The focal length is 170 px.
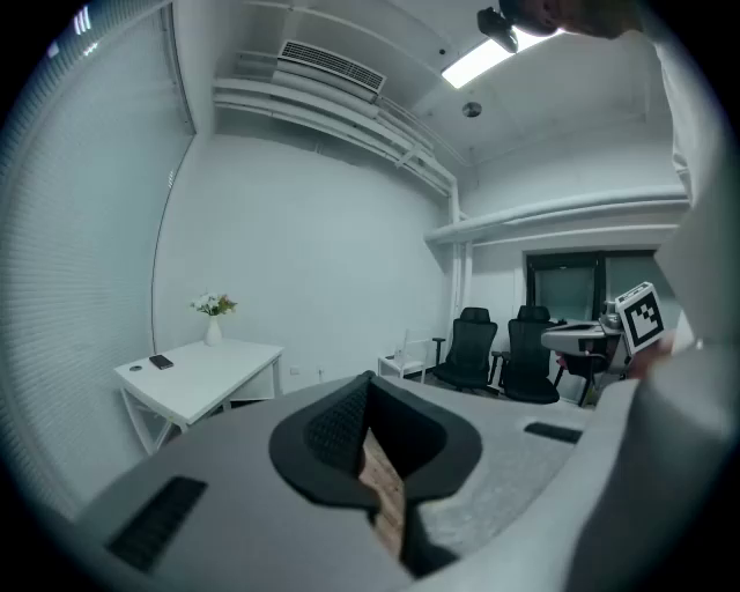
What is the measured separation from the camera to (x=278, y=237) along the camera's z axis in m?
1.44

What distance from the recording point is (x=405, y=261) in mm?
2188

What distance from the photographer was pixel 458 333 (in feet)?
6.37

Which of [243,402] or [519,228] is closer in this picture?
[243,402]

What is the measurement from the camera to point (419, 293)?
2.33 metres

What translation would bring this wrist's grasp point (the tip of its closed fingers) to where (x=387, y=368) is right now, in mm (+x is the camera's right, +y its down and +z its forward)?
(242, 892, 1973)

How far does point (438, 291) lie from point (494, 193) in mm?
1585

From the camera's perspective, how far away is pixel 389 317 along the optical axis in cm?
207.6

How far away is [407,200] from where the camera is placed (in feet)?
7.23

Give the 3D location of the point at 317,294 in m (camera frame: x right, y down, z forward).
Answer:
(-0.488, 0.008, 1.638)

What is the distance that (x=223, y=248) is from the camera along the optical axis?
1.21m

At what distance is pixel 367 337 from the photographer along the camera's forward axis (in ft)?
6.33

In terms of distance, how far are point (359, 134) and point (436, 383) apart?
122.66 inches

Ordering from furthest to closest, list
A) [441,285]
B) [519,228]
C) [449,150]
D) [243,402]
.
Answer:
[441,285] > [449,150] > [519,228] > [243,402]

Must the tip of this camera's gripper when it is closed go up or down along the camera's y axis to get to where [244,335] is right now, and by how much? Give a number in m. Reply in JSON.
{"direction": "down", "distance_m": 0.319}

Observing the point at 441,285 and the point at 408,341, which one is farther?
the point at 441,285

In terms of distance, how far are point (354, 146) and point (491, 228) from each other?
1.91 meters

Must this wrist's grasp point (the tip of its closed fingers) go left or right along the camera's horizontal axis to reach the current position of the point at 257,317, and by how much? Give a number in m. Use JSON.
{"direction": "left", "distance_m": 0.979}

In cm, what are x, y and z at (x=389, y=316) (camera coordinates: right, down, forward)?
(25.3, 27.6, 207.5)

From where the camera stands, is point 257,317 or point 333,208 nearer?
point 257,317

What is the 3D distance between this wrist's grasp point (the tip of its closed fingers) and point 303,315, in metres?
1.60

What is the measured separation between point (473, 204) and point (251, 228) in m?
2.66

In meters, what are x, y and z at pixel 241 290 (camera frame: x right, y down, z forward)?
(-1.086, -0.023, 1.298)

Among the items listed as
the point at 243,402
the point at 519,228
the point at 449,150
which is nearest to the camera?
the point at 243,402

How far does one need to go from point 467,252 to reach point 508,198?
2.862 feet

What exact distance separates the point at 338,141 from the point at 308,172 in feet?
2.09

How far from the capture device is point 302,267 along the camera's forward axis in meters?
1.56
